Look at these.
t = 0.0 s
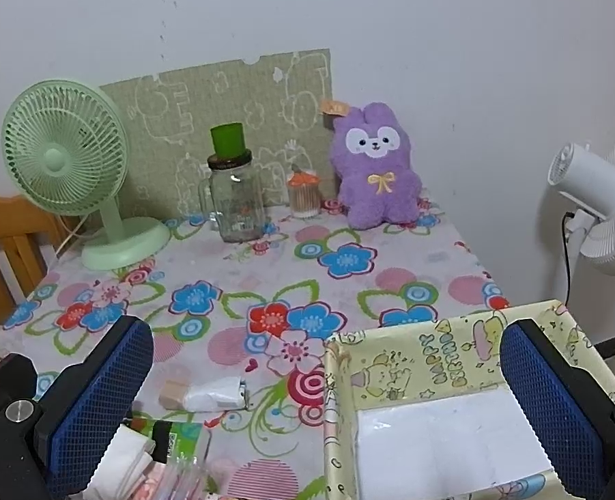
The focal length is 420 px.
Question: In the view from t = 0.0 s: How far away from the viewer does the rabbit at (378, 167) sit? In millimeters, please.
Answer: 657

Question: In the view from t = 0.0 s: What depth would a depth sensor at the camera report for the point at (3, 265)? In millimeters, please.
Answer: 847

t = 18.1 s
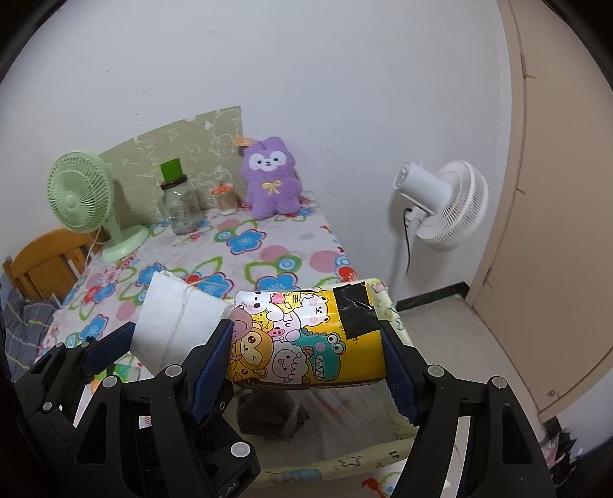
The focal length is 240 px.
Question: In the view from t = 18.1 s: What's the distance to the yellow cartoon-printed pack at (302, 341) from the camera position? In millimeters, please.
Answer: 101

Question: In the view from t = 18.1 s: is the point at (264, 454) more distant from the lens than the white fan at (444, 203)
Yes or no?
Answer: no

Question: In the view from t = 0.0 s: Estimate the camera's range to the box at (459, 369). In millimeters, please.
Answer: 324

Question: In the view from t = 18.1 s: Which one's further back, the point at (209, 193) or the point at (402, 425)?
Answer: point at (209, 193)

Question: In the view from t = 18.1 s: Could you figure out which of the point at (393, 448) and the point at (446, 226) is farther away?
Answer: point at (446, 226)

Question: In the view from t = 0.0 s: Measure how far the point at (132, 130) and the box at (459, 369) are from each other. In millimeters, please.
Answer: 697

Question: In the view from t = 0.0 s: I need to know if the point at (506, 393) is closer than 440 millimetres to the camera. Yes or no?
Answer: yes

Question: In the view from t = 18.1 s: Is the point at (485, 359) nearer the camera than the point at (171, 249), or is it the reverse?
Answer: point at (171, 249)

